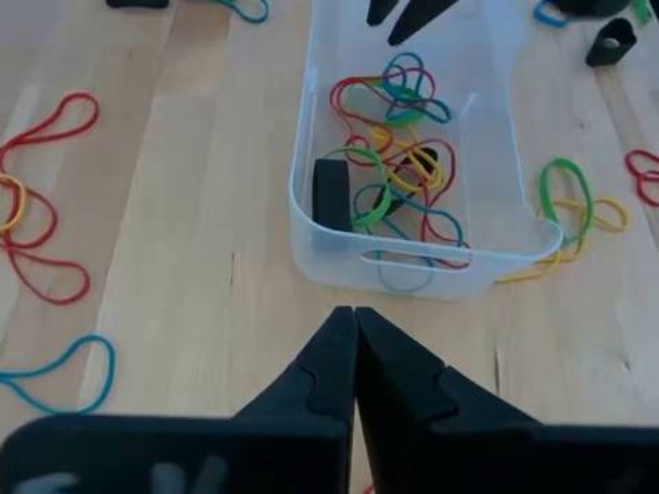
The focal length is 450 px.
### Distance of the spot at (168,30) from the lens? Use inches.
Looks like 14.2in.

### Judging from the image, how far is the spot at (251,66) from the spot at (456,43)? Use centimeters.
Approximately 18.8cm.

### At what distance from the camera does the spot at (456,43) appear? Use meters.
Approximately 0.408m.

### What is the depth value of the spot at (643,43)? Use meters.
It's 0.452m away.

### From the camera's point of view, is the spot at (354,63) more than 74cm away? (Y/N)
N.

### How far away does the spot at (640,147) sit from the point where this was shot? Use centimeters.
38.3cm or so.

